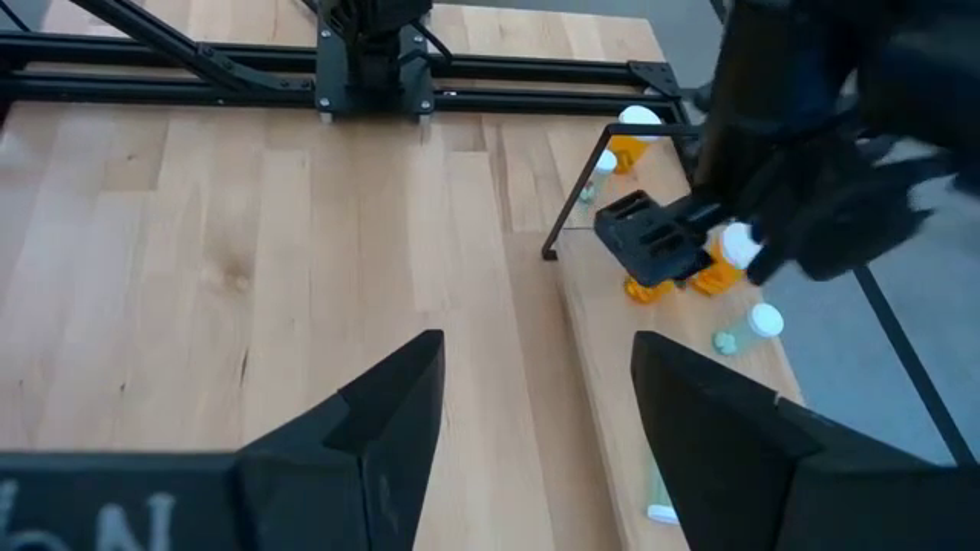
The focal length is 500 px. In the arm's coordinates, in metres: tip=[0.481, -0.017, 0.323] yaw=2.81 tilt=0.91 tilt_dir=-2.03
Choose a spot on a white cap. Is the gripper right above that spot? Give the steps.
White cap: at (763, 314)
Going straight down, the gripper lands at: (438, 502)
Offset right in the picture ≈ 0.246 m
Offset up in the picture ≈ 0.130 m
Picture right, in the arm's axes = (cos(yaw), sin(yaw)) = (cos(2.81), sin(2.81)) = (-0.946, 0.326)
Picture up, in the arm's axes = (-sin(yaw), cos(yaw)) = (-0.326, -0.946)
Move = offset right * picture right + offset up * picture up = 0.246 * (-0.946, 0.326) + 0.130 * (-0.326, -0.946) = (-0.275, -0.043) m
Goal = tip + move = (0.481, -0.017) + (-0.275, -0.043) = (0.206, -0.060) m
Distance to move = sqrt((-0.275)^2 + (-0.043)^2) = 0.278 m
Lined up (within 0.02 m)? 0.278 >= 0.02, so no
